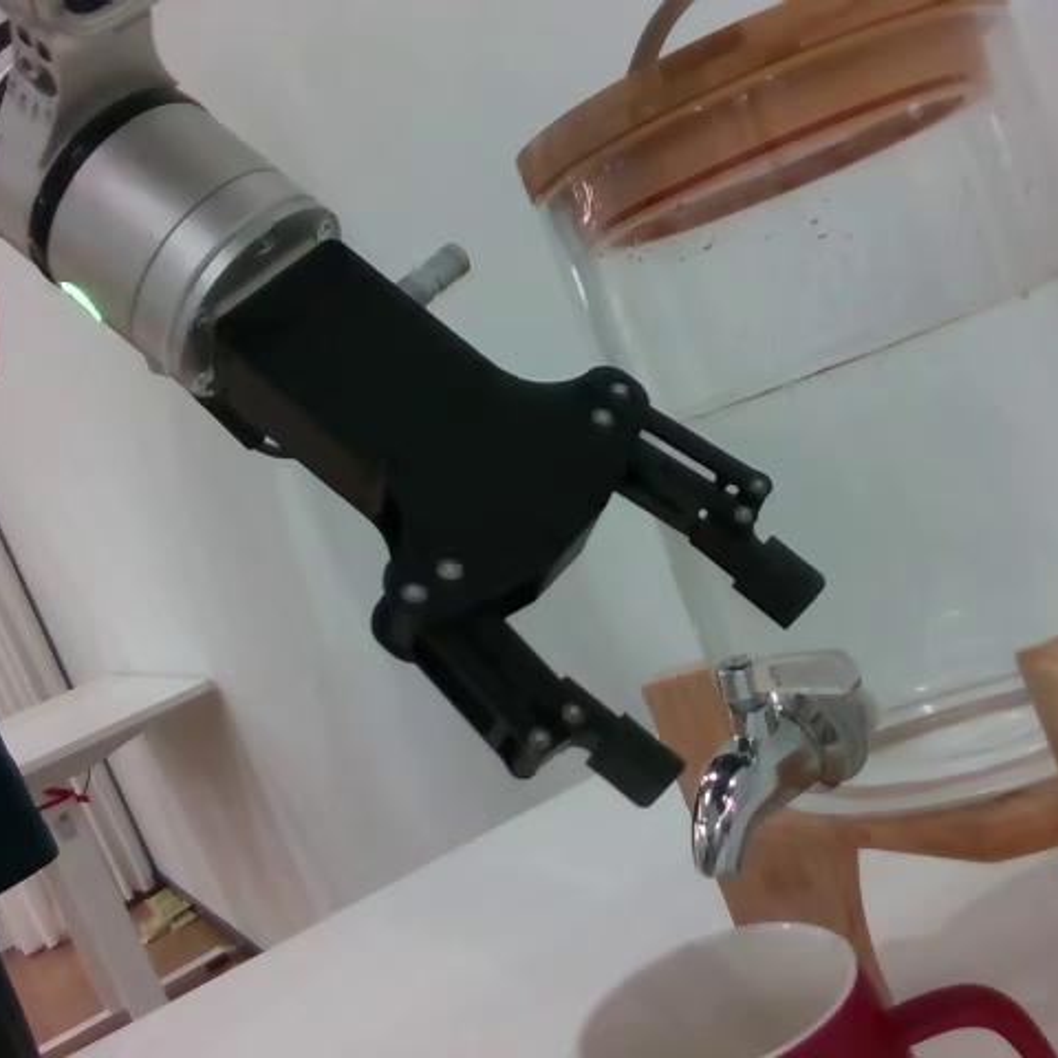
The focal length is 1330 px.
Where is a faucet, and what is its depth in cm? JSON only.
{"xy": [772, 752], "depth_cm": 38.2}
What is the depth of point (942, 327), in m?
0.365
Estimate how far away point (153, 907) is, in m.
2.749
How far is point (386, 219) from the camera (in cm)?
95.1
